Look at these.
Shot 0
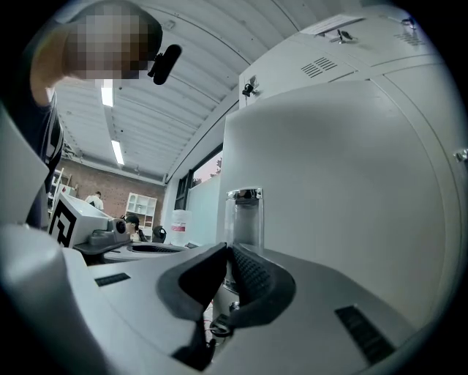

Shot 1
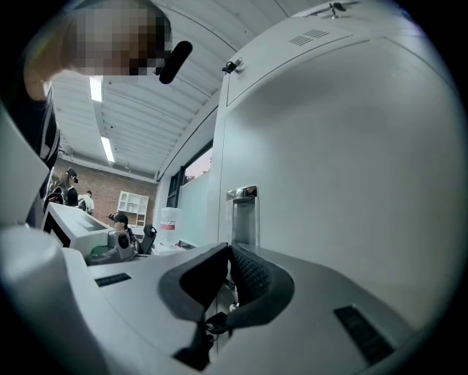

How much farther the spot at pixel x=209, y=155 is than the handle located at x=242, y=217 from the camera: 185cm.
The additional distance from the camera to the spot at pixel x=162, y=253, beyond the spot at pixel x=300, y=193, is 84cm.
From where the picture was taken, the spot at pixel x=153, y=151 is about 248cm away.
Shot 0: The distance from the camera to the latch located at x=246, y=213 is 12cm.
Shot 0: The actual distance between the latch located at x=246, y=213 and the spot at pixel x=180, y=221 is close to 131cm.
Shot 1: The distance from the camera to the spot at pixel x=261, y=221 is 10cm.
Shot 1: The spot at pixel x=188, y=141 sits 192cm from the camera.
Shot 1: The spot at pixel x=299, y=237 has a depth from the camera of 8cm.
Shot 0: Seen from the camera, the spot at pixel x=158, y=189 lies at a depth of 365cm.
